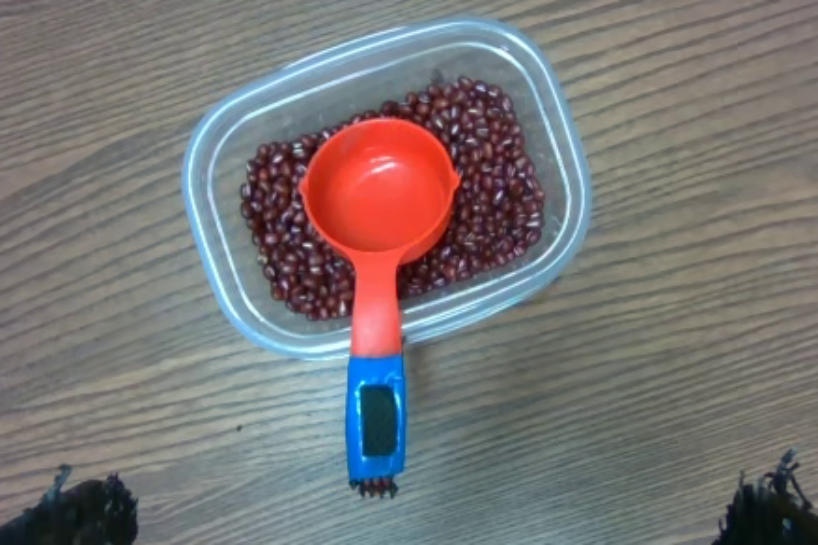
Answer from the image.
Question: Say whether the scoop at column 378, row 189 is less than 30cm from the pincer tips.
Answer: Yes.

